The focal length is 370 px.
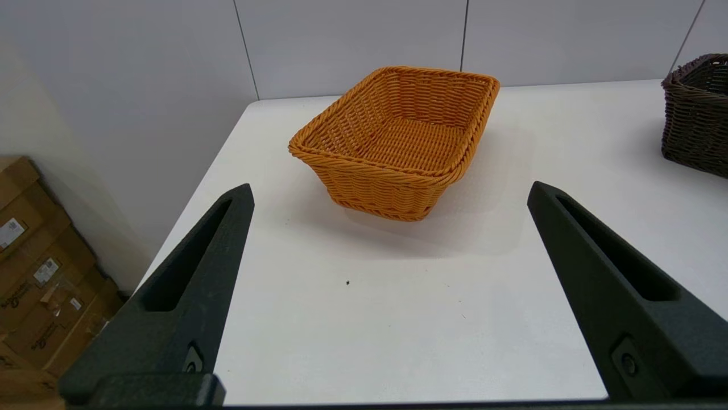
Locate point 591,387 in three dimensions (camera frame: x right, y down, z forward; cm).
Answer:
(17.0, 13.6, 27.9)

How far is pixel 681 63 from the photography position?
67.8 centimetres

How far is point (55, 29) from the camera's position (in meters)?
0.636

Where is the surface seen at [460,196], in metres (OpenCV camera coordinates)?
(0.114, -0.017, 0.462)

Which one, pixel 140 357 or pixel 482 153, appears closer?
pixel 140 357

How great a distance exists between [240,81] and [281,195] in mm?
337

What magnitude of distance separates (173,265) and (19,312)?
1091 mm

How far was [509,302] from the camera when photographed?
342 mm

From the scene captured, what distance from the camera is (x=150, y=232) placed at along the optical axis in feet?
3.172

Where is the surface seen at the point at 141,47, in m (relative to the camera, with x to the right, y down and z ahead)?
(-0.411, -0.293, 0.654)

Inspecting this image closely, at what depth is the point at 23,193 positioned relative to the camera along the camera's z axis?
2.765ft

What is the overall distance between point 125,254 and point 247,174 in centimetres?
75.5

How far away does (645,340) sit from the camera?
0.072m

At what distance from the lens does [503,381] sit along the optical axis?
0.287 meters

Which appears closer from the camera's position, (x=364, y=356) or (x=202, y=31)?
(x=364, y=356)

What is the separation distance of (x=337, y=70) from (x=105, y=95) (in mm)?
464

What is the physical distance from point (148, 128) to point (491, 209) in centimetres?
71.2

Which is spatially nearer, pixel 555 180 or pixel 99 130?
pixel 555 180

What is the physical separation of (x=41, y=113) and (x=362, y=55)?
67.1cm

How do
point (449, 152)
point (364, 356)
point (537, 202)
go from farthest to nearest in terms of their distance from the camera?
point (449, 152)
point (364, 356)
point (537, 202)

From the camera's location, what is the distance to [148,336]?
0.068m

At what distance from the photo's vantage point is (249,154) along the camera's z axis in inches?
22.07

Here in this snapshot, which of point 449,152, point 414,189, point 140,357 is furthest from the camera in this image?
point 449,152
